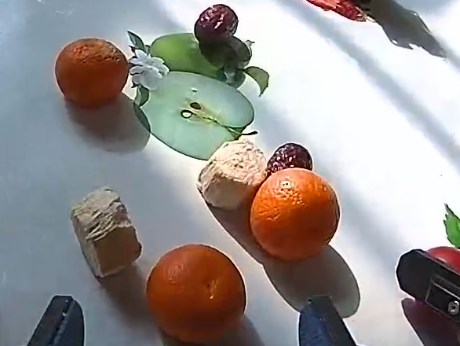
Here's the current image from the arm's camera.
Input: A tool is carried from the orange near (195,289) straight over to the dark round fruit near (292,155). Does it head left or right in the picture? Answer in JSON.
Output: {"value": "right"}
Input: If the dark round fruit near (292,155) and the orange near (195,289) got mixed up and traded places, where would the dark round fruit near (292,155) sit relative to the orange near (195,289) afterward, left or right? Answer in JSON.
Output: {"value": "left"}
